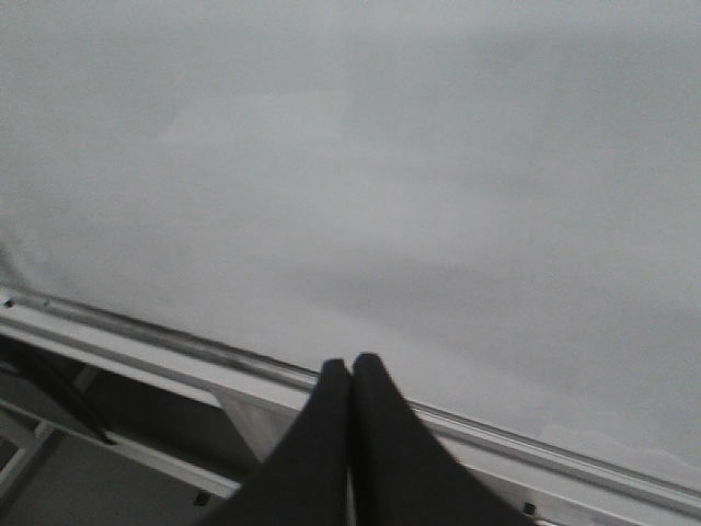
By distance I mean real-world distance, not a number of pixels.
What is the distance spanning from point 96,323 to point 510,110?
343 millimetres

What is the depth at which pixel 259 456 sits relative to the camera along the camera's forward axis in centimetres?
48.6

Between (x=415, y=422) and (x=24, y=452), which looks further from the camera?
(x=24, y=452)

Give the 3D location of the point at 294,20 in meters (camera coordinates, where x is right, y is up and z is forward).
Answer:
(-0.017, 0.064, 0.149)

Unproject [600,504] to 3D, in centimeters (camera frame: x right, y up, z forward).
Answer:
(12.9, -13.3, 28.4)

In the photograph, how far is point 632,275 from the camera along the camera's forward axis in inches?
6.65

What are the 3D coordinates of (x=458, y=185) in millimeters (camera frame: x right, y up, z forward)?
(33, 21, 168)

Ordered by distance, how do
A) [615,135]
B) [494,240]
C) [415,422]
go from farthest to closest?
1. [494,240]
2. [615,135]
3. [415,422]

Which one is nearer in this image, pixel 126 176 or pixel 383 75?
pixel 383 75

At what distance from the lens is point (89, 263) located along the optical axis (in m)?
0.317

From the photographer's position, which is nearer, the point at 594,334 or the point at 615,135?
the point at 615,135

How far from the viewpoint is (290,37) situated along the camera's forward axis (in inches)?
6.02

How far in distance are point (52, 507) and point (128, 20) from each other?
1359 millimetres

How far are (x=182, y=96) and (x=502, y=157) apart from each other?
11.0 cm

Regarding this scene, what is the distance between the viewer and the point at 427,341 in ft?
0.779

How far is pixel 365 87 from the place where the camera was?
0.510 ft

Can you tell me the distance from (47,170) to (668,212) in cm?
25.7

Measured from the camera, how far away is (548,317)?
19.7cm

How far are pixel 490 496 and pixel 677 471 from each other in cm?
22.3

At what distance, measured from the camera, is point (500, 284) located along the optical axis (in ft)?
0.635

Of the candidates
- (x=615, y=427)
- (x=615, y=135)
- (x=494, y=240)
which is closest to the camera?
(x=615, y=135)

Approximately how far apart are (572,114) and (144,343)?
13.83 inches

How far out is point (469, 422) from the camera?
0.914ft
